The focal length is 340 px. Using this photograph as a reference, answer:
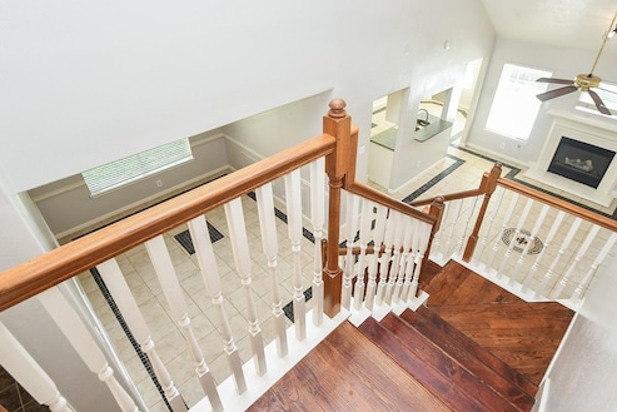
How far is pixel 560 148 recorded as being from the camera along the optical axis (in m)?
6.27

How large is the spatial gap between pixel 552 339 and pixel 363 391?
5.93 ft

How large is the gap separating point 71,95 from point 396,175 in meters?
4.94

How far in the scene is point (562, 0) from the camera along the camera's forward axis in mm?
4363

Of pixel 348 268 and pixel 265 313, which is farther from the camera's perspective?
pixel 265 313

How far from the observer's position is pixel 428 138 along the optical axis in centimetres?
616

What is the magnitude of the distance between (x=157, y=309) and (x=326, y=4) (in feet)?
12.9

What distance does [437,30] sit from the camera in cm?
475

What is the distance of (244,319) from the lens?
13.4 ft

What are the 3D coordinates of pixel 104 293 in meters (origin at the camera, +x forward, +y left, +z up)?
(4.61, 2.59, -1.10)

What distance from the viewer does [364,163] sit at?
16.4 feet

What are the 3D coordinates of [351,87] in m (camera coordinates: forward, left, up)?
(3.95, -0.52, 1.44)

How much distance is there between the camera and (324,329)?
167 cm

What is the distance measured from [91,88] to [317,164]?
187 centimetres

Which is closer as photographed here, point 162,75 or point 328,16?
point 162,75

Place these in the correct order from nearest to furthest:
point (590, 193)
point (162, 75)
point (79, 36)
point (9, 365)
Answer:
point (9, 365)
point (79, 36)
point (162, 75)
point (590, 193)

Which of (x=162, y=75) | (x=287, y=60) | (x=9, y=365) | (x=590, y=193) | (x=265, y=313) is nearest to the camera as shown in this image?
(x=9, y=365)

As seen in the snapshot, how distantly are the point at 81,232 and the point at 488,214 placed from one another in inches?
260

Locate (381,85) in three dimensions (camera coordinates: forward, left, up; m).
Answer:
(4.35, -0.98, 1.61)

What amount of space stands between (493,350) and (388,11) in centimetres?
366

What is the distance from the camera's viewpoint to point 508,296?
2847 millimetres

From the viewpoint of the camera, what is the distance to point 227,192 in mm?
971

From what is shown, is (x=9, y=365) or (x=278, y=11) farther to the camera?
(x=278, y=11)
